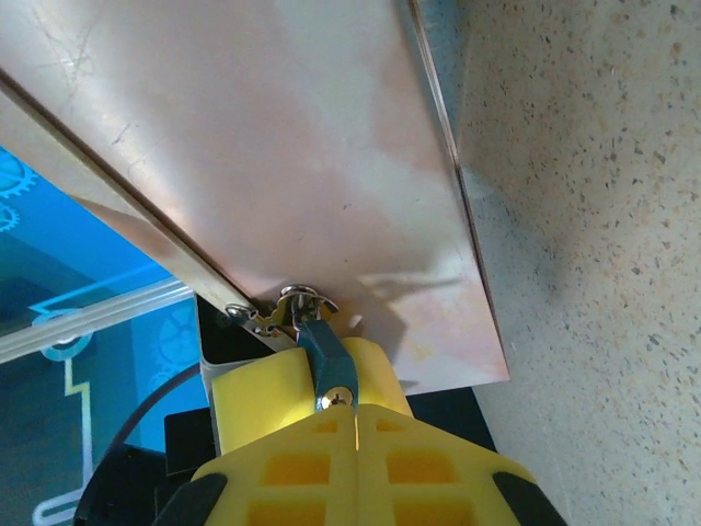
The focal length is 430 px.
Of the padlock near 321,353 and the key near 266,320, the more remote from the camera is the key.
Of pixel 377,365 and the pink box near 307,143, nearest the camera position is the pink box near 307,143.
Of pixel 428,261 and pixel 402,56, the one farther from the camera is pixel 428,261.
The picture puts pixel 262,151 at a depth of 9.0cm.
